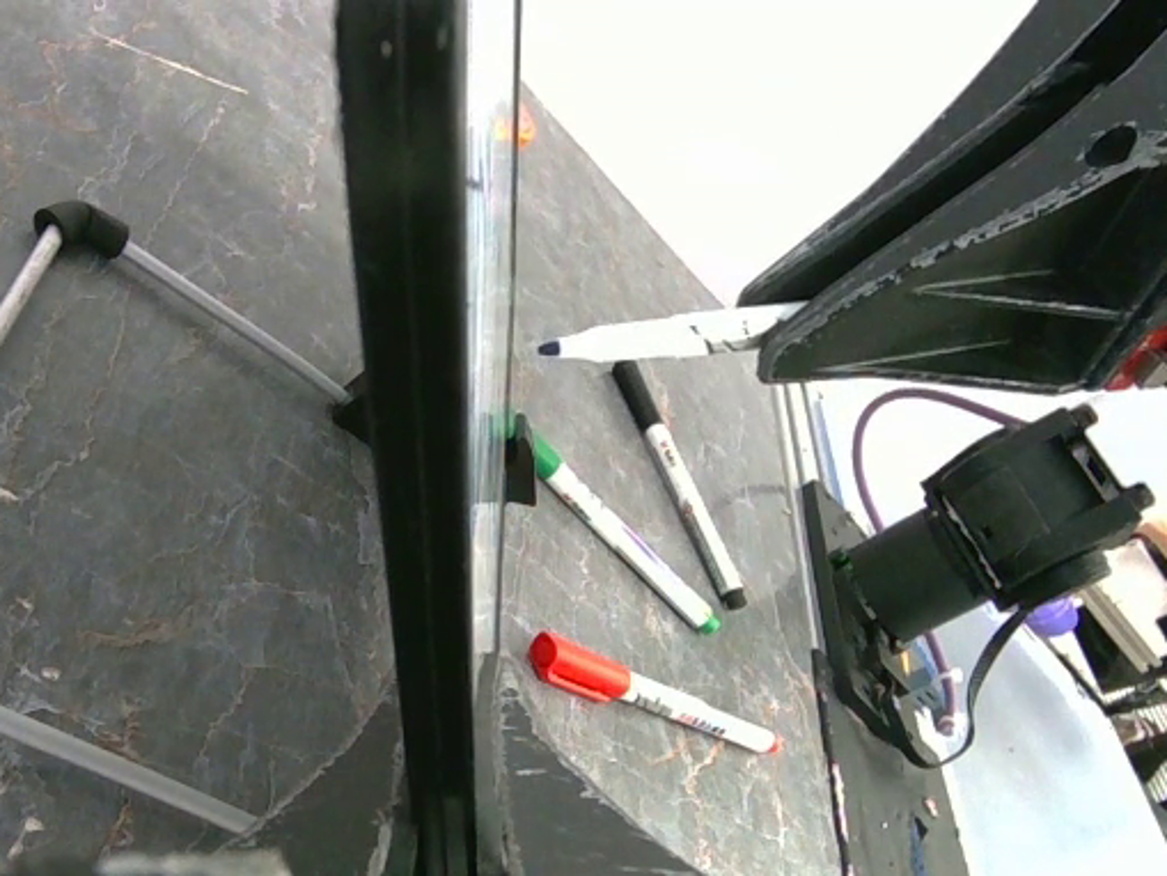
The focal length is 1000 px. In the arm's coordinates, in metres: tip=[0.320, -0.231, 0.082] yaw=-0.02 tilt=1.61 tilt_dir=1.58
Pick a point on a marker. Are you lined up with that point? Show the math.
Marker: at (572, 666)
Going straight down, the gripper lands at: (184, 864)
Error right in the image ≈ 0.119 m
Error up in the image ≈ 0.103 m
Image right, in the arm's axes = (cos(yaw), sin(yaw)) = (cos(-0.02), sin(-0.02)) = (1.000, -0.020)
Image up, in the arm's axes = (-sin(yaw), cos(yaw)) = (0.020, 1.000)
Move = error right · image right + error up · image up = 0.119 · (1.000, -0.020) + 0.103 · (0.020, 1.000) = (0.121, 0.101) m
Target = tip + move = (0.320, -0.231) + (0.121, 0.101) = (0.441, -0.130) m
Length of the move = √(0.121² + 0.101²) = 0.158 m
Lined up (within 0.02 m)? 0.158 ≥ 0.02, so no
